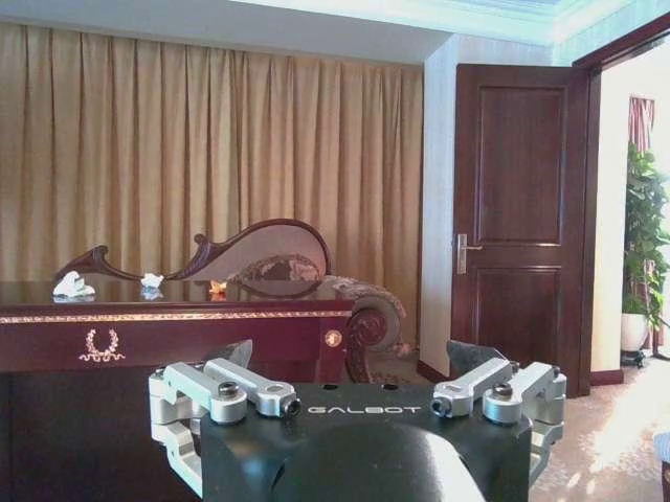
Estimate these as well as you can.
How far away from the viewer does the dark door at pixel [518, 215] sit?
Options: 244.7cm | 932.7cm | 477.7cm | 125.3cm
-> 244.7cm
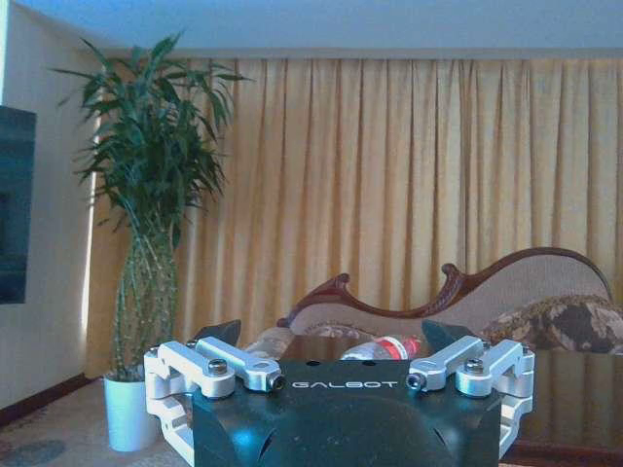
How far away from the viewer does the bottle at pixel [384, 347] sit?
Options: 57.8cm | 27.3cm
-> 57.8cm
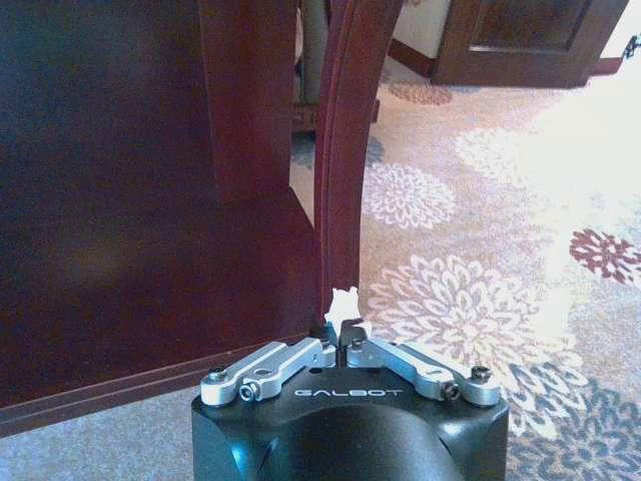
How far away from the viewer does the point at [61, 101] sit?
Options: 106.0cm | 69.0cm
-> 69.0cm
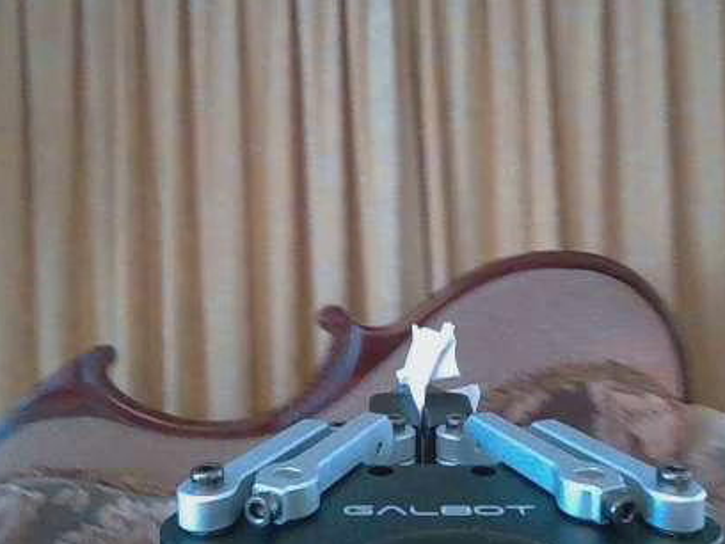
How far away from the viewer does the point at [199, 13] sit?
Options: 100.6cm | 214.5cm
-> 214.5cm
